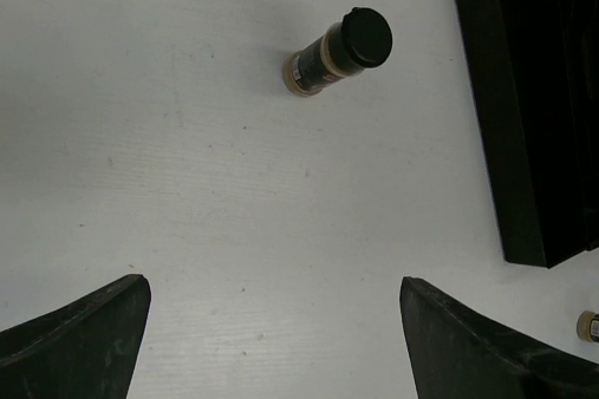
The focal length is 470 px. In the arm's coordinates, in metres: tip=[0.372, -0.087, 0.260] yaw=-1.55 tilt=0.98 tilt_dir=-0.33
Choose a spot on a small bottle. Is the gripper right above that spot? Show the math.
Small bottle: at (357, 44)
Where the gripper would land: (146, 259)
Gap right in the picture: about 0.119 m
Gap up in the picture: about 0.149 m
Picture right, in the arm's axes = (cos(yaw), sin(yaw)) = (cos(-1.55), sin(-1.55)) = (0.021, -1.000)
Picture up, in the arm's axes = (-sin(yaw), cos(yaw)) = (1.000, 0.021)
Move = gap right * picture right + gap up * picture up = 0.119 * (0.021, -1.000) + 0.149 * (1.000, 0.021) = (0.151, -0.116) m
Target = tip + move = (0.372, -0.087) + (0.151, -0.116) = (0.523, -0.203) m
Distance to move = sqrt(0.151^2 + (-0.116)^2) = 0.190 m
Lined up (within 0.02 m)? 0.190 >= 0.02, so no
